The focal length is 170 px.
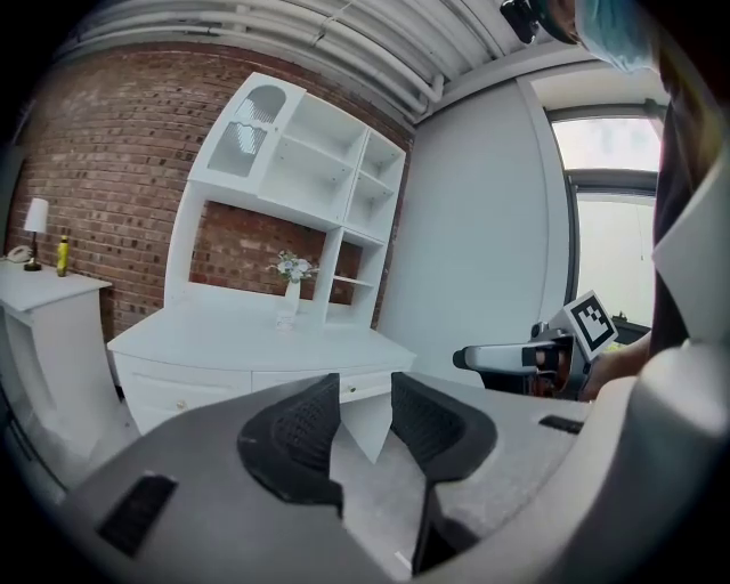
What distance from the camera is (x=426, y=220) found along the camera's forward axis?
1196 mm

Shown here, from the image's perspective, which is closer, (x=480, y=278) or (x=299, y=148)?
(x=299, y=148)

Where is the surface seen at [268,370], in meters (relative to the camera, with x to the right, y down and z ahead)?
(-0.253, 0.204, 0.385)

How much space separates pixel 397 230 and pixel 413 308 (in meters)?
0.676

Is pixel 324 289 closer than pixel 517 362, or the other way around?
pixel 517 362

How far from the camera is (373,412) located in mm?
873

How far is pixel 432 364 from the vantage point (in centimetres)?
101.2

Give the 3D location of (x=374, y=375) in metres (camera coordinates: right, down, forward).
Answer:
(0.027, 0.306, 0.581)

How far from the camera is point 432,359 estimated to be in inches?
40.11

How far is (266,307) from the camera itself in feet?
2.879

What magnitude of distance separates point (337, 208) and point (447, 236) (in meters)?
0.723

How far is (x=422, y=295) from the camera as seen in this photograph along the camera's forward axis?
3.777 feet

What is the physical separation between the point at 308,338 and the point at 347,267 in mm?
675

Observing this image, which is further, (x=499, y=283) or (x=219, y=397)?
(x=499, y=283)

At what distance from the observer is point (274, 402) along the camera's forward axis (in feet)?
0.224

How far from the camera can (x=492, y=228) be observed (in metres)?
0.828

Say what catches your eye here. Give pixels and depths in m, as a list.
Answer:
- container [283, 323]: 0.631 m

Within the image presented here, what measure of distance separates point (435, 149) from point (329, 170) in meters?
1.011
